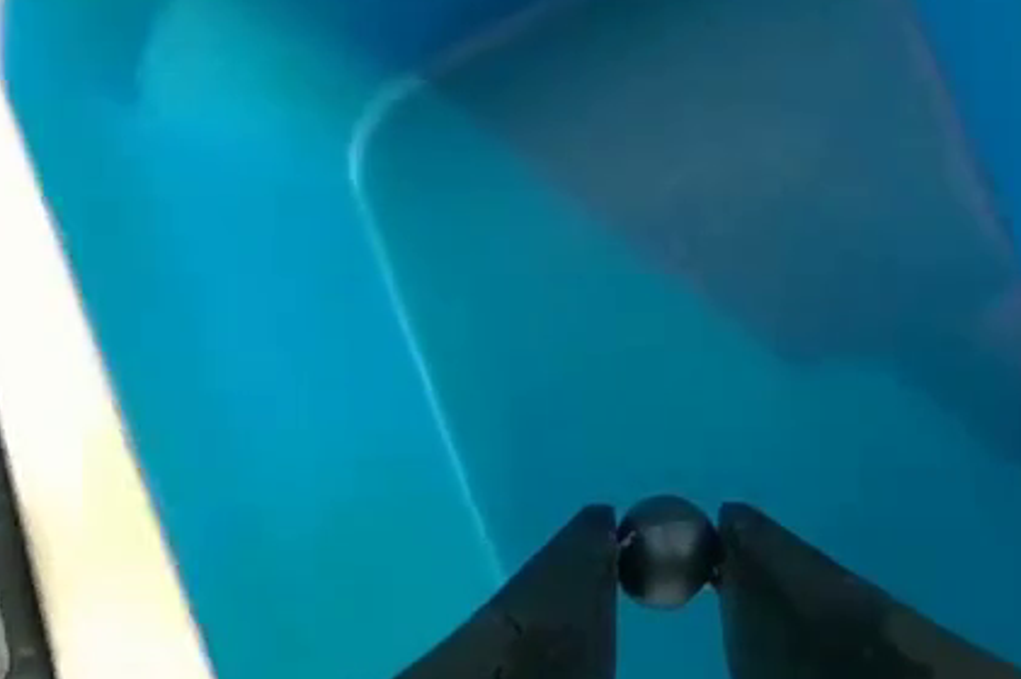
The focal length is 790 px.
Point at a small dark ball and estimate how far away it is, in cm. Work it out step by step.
Location: (660, 551)
Edge pixels: (669, 495), (669, 607)
Span in pixels = 607 - 495 = 112 px
True span ≈ 1.4 cm
Distance from the camera = focal length · true span / span in pixels = 790 · 1.4 / 112 = 9.9 cm
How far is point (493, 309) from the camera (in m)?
0.159
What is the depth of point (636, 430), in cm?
15.3
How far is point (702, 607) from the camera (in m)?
0.153
